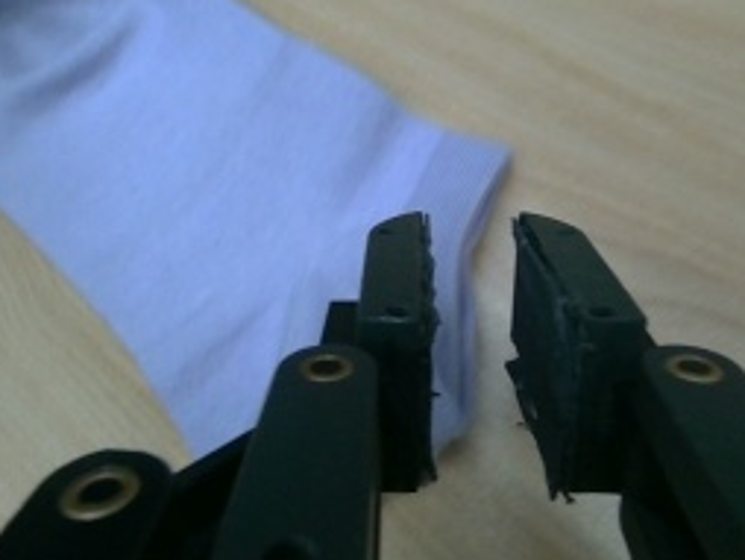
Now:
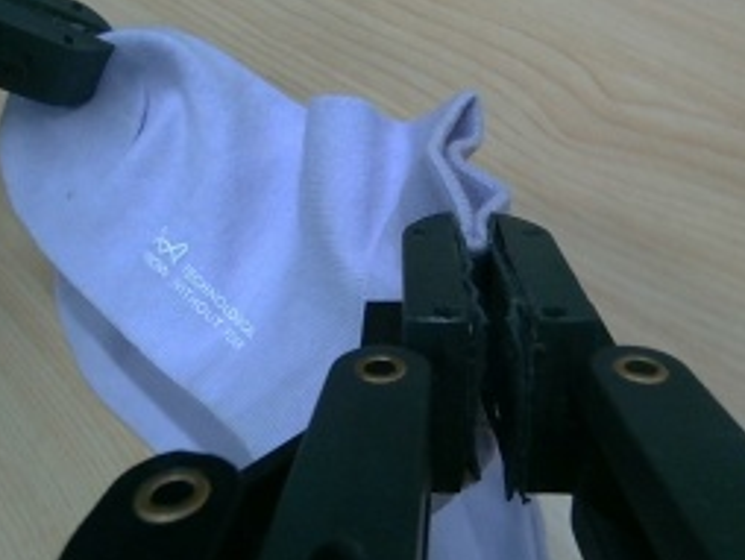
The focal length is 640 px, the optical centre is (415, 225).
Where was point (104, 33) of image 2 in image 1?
moved
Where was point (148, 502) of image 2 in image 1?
on the gripper
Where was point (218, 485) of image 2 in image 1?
on the gripper
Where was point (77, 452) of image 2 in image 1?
out of view
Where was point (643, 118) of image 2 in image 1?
out of view
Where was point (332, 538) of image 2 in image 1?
on the gripper
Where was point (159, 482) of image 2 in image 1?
on the gripper
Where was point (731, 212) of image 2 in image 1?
out of view
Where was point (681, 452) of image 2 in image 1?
on the gripper
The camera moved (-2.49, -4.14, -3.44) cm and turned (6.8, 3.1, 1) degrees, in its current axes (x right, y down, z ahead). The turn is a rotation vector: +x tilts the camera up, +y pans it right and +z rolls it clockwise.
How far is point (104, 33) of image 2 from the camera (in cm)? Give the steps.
In image 1: it moved, so can't triangulate
Estimated depth ≈ 18.0 cm
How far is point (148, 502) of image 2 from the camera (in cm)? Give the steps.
In image 1: it moves with the camera, so can't triangulate
Estimated depth ≈ 5.5 cm
